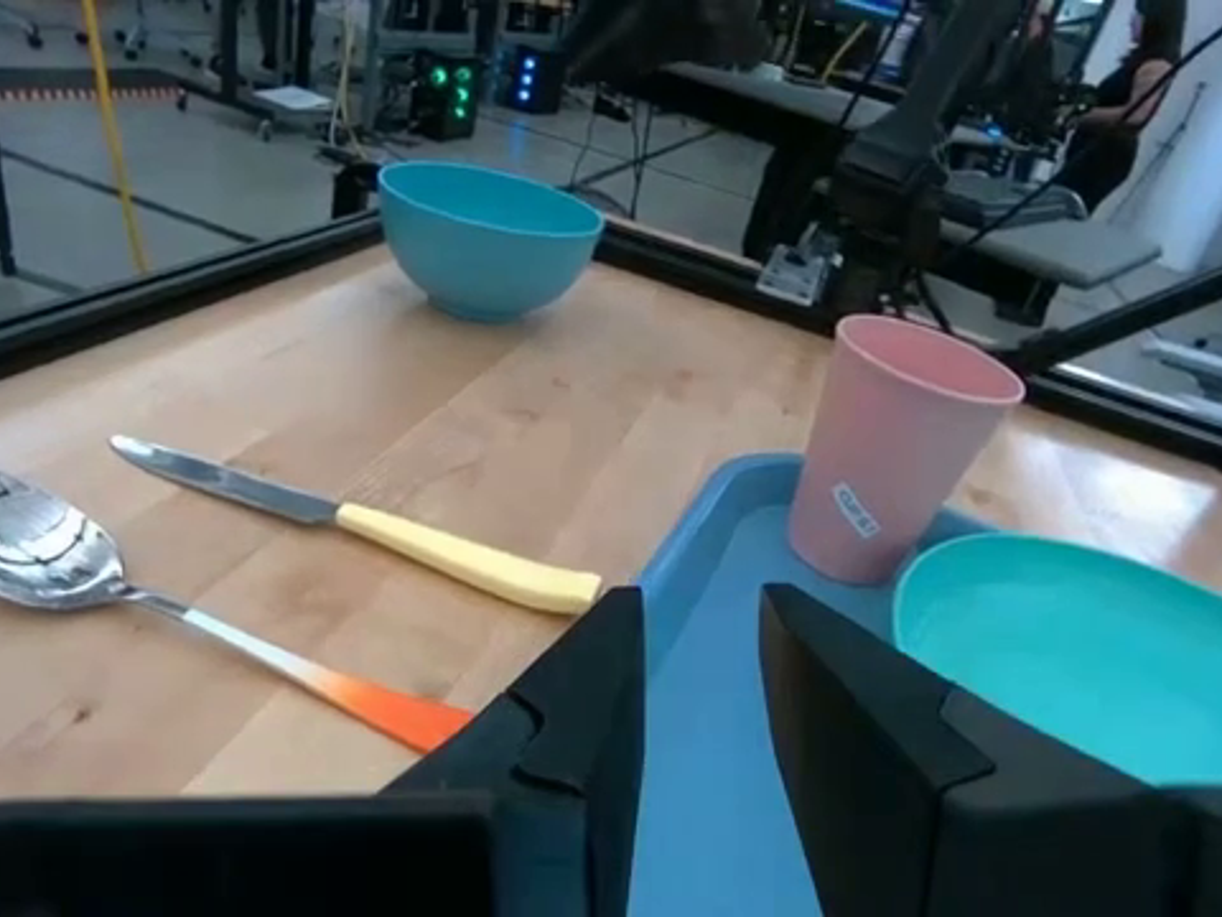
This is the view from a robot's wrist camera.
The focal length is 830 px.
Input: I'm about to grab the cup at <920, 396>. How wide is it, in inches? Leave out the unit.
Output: 2.6
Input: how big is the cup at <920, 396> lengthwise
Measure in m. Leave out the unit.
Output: 0.124
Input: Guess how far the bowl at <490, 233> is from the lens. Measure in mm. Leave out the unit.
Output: 499
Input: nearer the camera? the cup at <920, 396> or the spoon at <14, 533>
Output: spoon
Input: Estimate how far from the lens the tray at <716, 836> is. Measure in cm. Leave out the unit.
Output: 24.7
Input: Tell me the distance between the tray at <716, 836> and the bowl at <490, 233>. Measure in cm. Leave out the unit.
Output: 37.2
